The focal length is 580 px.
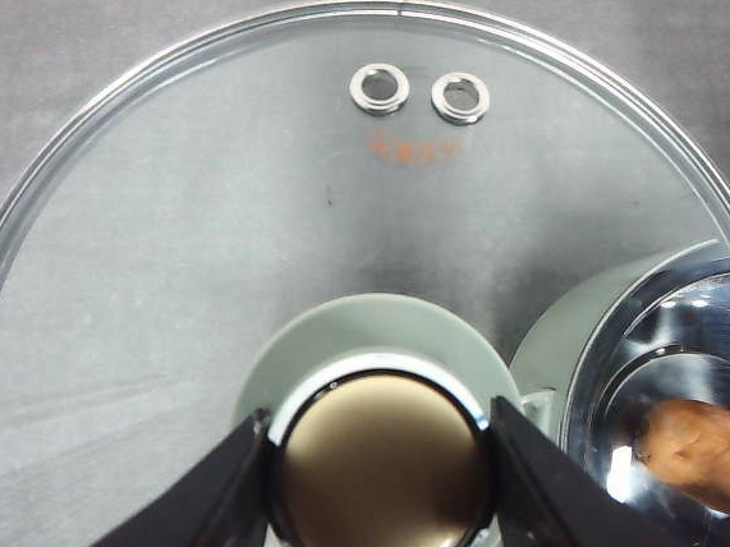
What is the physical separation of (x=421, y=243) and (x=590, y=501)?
1.175 ft

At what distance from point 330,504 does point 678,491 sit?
30.1cm

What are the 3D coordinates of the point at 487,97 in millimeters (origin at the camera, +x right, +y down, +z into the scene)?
(98, -140, 460)

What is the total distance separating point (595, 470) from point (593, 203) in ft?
0.67

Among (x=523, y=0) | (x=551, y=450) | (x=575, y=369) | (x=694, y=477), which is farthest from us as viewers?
(x=523, y=0)

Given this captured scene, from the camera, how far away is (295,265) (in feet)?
1.42

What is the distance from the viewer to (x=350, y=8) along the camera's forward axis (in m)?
0.16

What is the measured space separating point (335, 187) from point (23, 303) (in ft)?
0.78

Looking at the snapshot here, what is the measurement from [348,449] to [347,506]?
0.034 ft

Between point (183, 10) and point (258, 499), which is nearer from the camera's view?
point (258, 499)

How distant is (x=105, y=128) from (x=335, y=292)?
27.5 cm

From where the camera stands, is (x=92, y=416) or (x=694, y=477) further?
(x=92, y=416)

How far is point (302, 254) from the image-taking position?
435mm

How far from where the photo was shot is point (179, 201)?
0.44 m

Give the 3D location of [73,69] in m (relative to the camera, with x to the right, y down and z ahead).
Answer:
(-0.224, -0.157, 0.462)

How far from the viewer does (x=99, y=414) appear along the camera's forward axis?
41.1cm

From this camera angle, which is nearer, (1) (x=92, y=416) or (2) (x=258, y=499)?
(2) (x=258, y=499)

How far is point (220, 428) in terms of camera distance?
0.41m

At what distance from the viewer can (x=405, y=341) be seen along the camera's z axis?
5.00 inches

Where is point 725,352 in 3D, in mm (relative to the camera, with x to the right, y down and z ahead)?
(202, 44, 319)

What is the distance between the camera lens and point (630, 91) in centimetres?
16.4

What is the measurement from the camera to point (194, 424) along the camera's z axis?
41.0cm

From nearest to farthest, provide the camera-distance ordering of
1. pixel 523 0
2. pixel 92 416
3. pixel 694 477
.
pixel 694 477 → pixel 92 416 → pixel 523 0
